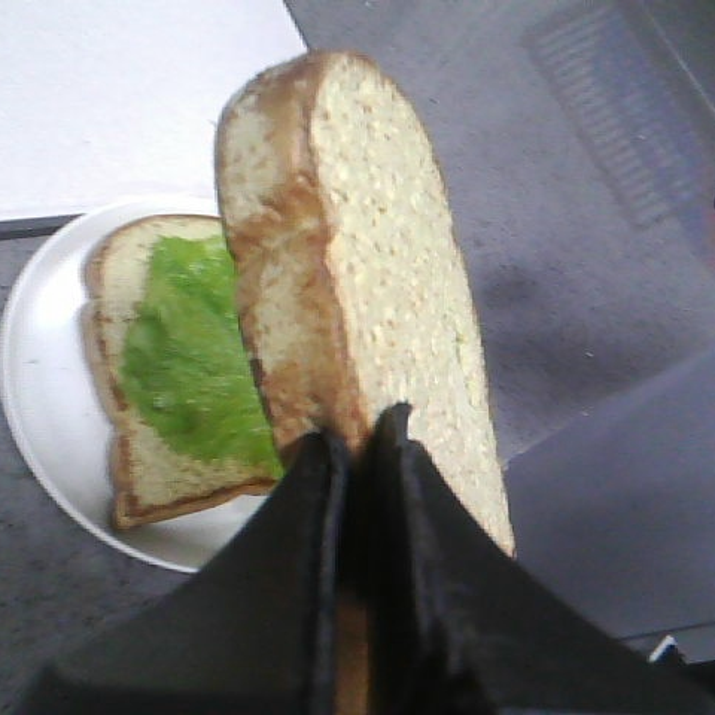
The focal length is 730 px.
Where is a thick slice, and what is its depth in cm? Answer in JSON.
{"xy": [167, 469], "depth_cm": 29.4}
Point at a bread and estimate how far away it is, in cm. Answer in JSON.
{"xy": [359, 319], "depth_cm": 12.4}
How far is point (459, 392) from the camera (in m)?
0.170
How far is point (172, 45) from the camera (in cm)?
43.6
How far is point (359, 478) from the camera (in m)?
0.119
